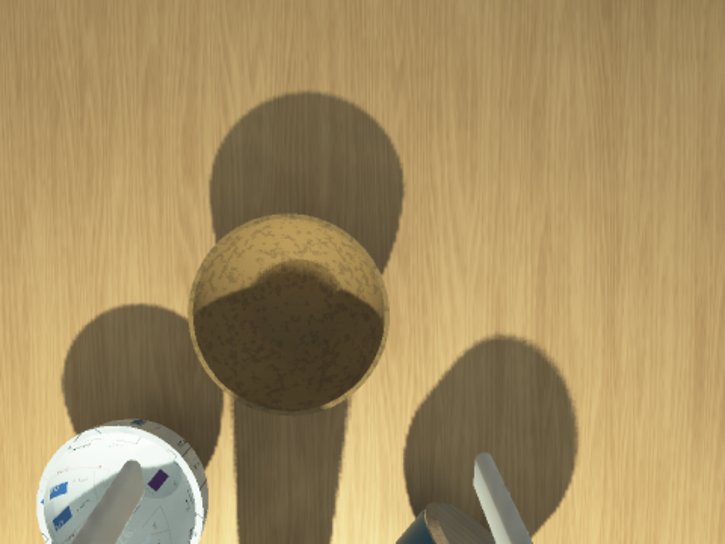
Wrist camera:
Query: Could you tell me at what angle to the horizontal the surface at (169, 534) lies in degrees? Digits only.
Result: 54
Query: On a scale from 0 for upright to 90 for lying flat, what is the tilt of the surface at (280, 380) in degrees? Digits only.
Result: 33
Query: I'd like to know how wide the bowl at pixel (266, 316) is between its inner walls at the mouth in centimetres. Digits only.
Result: 9.9
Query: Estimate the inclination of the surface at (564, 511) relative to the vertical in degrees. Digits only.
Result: 90
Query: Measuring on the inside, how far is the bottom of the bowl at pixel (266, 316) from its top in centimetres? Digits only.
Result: 4.1
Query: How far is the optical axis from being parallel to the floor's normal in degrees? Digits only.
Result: 2
